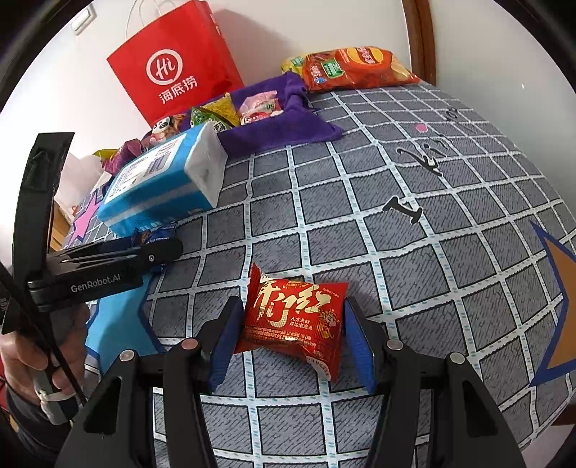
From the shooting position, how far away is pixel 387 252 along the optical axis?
0.128 metres

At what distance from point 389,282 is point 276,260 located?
7.4 centimetres

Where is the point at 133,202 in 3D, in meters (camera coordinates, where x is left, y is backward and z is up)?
(0.161, -0.178, 0.042)

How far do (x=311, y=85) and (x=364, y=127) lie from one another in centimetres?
14.6

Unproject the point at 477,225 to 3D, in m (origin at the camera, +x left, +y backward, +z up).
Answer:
(-0.132, -0.117, 0.014)

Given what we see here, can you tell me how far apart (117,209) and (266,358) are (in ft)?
0.706

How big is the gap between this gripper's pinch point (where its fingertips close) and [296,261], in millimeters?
29

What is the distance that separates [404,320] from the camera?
10.2 cm

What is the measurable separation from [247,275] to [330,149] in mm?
146

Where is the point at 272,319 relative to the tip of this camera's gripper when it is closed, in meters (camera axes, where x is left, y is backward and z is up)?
(0.011, 0.025, 0.000)

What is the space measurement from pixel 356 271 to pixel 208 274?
0.346 feet

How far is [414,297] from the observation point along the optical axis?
107mm

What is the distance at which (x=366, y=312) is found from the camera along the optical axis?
11.1 cm

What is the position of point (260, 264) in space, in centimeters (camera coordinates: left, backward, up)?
(2.2, -15.0, -1.3)

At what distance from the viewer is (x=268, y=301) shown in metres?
0.111

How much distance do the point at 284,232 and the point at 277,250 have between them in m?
0.016

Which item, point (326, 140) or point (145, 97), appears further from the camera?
point (145, 97)

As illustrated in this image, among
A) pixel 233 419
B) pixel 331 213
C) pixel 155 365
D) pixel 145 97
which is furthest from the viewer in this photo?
pixel 145 97

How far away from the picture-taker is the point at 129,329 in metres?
0.144

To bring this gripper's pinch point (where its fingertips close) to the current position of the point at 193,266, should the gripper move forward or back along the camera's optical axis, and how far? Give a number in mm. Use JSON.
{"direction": "forward", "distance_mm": 37}

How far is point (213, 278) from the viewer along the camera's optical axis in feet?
0.502

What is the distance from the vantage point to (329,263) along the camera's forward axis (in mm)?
135

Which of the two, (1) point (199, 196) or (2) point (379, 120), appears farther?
(2) point (379, 120)

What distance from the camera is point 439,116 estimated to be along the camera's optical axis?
0.205 m

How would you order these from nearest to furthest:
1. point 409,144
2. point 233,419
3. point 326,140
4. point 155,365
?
point 155,365 → point 233,419 → point 409,144 → point 326,140

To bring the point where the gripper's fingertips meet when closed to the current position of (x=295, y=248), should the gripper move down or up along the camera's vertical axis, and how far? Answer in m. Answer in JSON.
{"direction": "up", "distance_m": 0.034}
